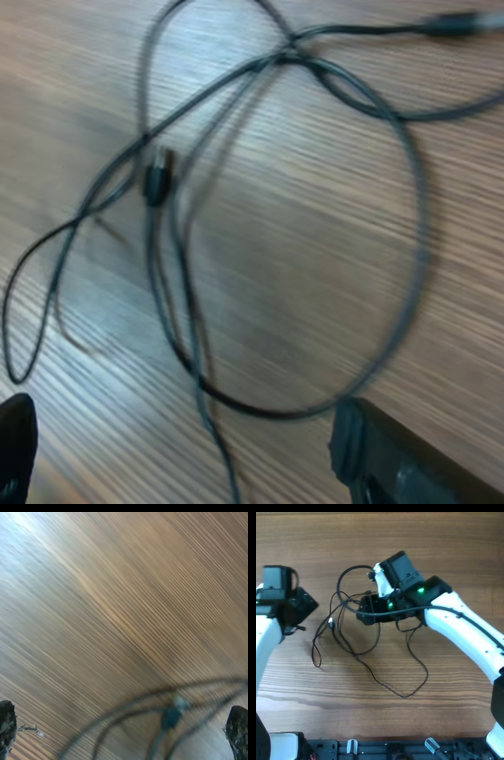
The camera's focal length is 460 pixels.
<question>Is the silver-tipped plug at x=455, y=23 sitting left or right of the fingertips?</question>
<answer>Right.</answer>
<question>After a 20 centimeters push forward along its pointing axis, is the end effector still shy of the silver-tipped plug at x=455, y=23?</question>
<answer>No.</answer>
